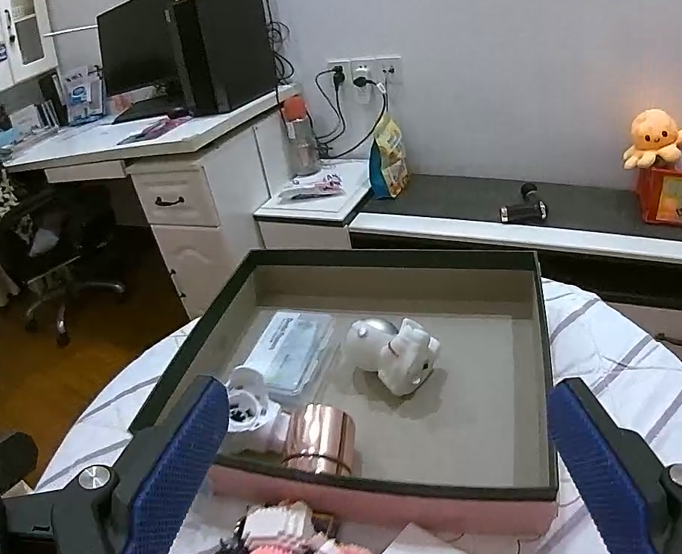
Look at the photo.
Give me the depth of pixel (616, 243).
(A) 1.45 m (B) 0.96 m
(B)
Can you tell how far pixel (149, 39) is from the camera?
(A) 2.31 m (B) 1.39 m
(B)
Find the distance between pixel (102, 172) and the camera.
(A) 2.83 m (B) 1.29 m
(B)
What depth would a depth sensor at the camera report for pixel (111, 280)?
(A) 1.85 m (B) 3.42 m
(A)
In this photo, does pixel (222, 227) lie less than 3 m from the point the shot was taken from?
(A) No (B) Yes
(B)
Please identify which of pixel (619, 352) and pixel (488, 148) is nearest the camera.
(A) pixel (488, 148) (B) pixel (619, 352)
(B)
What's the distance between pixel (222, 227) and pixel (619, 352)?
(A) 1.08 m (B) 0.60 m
(A)
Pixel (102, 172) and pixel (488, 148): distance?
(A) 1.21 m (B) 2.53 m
(A)
